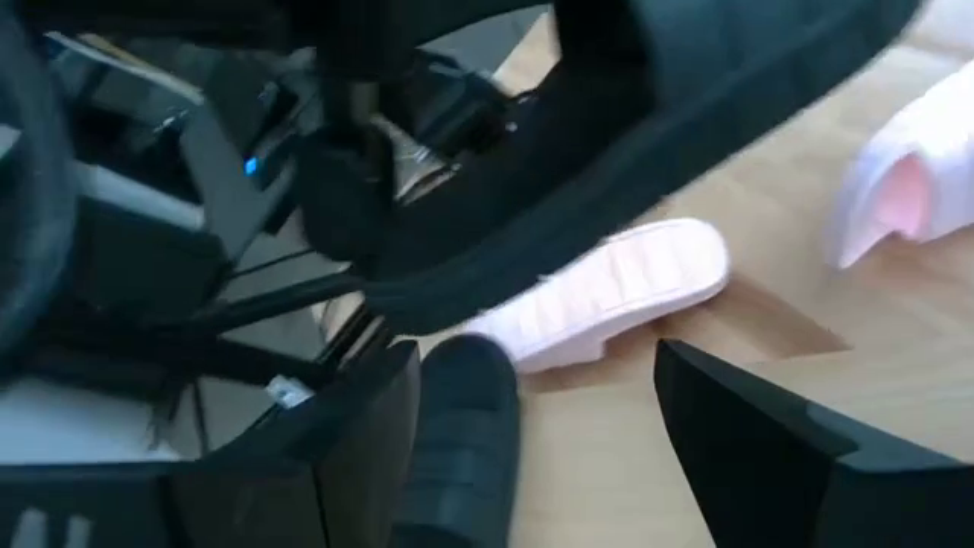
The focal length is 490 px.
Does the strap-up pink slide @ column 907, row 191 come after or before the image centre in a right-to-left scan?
before
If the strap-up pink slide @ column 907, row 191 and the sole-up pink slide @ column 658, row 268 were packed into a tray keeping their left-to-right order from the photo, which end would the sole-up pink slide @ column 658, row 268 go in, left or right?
left
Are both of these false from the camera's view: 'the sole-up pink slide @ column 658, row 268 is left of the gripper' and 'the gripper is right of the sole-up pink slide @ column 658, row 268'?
yes
